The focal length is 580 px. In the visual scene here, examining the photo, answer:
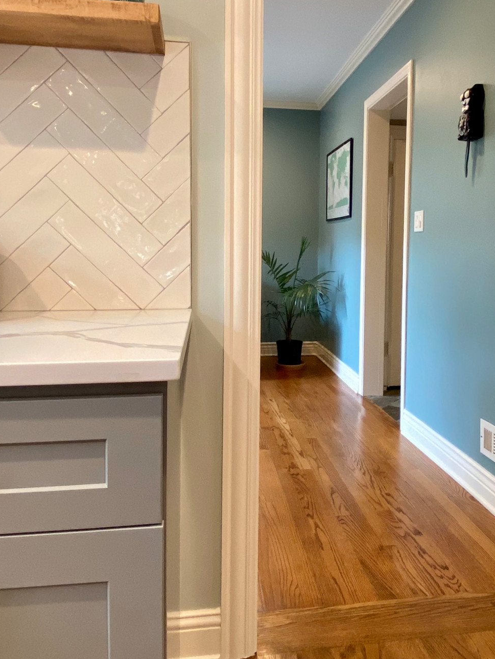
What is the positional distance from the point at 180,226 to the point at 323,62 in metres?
3.41

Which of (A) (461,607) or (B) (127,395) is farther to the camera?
(A) (461,607)

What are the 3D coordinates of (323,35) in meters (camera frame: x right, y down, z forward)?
(0.50, -1.94, 3.66)

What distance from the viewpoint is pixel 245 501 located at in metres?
1.45

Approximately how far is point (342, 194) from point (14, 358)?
164 inches

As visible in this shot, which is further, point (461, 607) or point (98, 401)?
point (461, 607)

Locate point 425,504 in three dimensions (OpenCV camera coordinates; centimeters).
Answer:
(74, 71, 240)

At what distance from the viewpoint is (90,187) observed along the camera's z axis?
136cm

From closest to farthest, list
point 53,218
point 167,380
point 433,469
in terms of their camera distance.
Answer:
1. point 167,380
2. point 53,218
3. point 433,469

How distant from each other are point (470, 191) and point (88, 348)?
2.02 metres

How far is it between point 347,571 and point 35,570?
51.9 inches

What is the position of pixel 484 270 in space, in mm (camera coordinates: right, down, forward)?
(973, -249, 2295)

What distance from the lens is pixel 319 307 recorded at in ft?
17.7

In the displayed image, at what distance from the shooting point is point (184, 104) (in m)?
1.34

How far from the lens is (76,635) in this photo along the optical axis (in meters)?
0.87

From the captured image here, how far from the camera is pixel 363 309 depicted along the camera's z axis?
4162 millimetres

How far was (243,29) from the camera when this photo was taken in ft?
4.31

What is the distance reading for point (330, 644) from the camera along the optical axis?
1.59 m

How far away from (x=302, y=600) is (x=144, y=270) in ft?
3.60

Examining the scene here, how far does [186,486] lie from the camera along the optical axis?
4.79ft

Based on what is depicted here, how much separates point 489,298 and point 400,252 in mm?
2005

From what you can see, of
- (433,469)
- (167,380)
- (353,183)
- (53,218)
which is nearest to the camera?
(167,380)

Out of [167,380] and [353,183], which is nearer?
[167,380]
